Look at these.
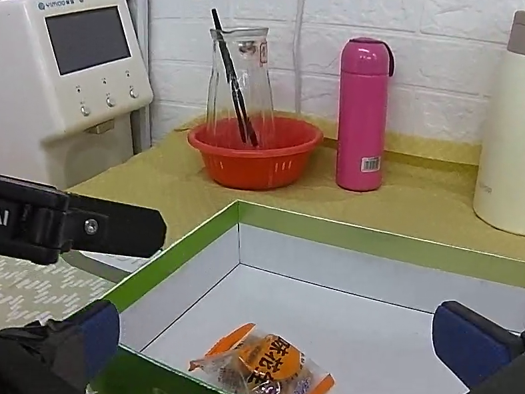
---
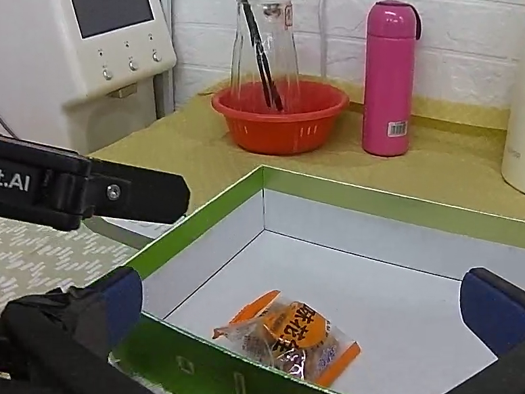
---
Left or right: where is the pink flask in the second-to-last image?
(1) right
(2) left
1
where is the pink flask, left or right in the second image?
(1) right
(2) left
1
